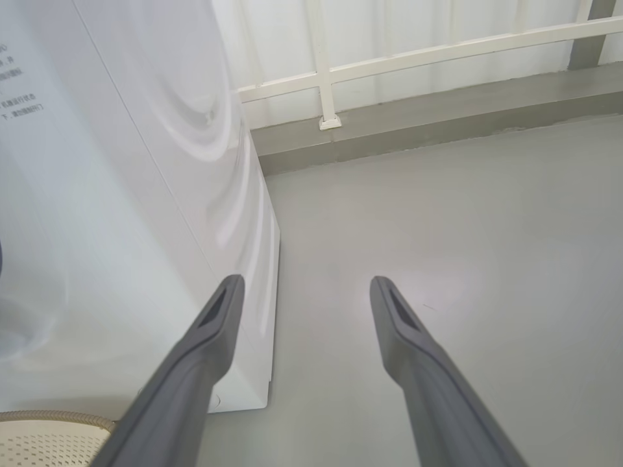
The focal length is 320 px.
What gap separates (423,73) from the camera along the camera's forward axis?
1.17 m

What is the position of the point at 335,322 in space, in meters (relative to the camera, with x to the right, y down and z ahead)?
(0.044, 0.168, 0.588)

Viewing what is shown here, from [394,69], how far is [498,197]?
1.801 ft

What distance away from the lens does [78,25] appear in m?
0.20

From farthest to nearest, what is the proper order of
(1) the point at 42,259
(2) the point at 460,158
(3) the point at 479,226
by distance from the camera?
(2) the point at 460,158
(3) the point at 479,226
(1) the point at 42,259

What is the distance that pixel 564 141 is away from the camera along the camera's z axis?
942mm

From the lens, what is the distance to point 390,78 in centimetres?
117.7

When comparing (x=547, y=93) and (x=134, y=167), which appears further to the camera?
(x=547, y=93)

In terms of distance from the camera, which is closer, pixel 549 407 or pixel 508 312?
pixel 549 407

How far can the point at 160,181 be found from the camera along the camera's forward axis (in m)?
0.27

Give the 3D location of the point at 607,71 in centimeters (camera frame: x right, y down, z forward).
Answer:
(98.4, -54.0, 109.7)

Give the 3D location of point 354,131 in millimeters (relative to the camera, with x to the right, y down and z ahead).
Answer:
(134, -329, 1072)

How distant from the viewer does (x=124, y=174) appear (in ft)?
0.73

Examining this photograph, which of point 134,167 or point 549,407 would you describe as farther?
point 549,407

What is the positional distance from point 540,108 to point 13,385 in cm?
138.2

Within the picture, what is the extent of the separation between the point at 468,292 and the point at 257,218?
41.3 cm

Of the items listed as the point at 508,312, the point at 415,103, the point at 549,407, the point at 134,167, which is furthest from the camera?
the point at 415,103

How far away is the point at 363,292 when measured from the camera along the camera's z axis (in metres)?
0.63

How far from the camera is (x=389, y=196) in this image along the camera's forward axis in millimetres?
884

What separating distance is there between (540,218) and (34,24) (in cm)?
85.2

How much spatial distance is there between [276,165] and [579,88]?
98.3 centimetres

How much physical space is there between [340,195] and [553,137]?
25.49 inches

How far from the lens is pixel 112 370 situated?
0.37m
